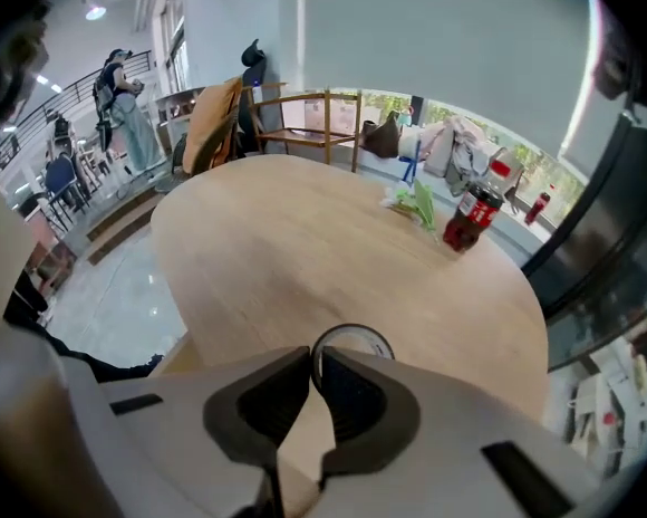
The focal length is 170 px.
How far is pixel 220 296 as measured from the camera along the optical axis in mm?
203

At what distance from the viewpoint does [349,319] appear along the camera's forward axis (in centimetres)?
18.8

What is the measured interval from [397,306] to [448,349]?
0.085m

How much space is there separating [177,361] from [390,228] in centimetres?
38.2

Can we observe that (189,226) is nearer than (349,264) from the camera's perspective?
No

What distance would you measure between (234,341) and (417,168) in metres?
1.035

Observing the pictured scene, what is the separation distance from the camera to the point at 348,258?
24.9 cm

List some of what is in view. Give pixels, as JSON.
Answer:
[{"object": "ring", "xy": [351, 339]}]

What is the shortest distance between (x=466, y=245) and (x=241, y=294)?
363 millimetres

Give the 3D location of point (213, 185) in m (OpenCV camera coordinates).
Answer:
(-0.319, -0.218, 0.419)

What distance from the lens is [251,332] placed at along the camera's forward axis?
0.176m

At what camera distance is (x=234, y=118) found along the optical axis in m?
0.595

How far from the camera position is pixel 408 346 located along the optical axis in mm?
167

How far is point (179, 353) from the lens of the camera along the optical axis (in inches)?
5.85

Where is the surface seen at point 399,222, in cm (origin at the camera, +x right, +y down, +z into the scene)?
(14.8, -7.1, 31.0)

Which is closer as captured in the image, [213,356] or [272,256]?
[213,356]

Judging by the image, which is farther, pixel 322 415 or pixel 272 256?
pixel 272 256

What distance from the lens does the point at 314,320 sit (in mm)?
187
